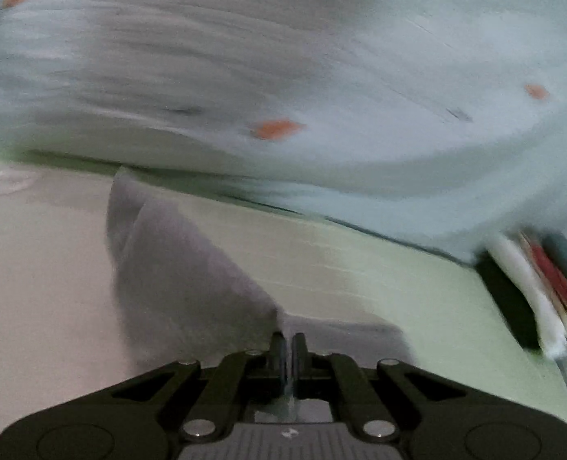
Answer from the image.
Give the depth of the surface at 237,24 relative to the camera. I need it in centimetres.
~30.0 cm.
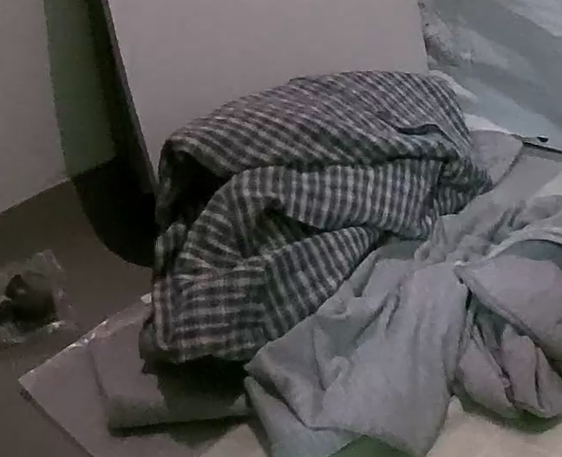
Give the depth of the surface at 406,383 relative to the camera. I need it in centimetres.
~35.7 cm.
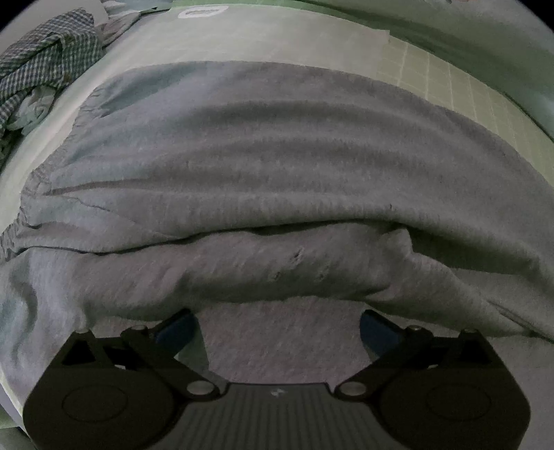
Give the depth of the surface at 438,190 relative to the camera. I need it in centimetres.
~16.0 cm.
